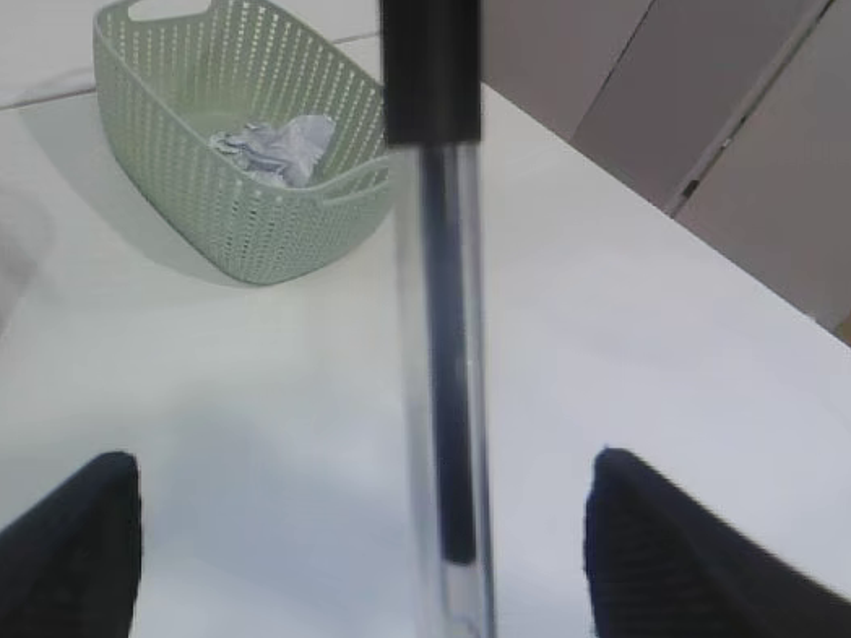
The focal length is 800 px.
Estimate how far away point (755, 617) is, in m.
0.076
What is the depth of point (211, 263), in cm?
51.5
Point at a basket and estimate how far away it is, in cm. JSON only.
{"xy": [189, 78], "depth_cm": 60.5}
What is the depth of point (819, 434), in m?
0.554
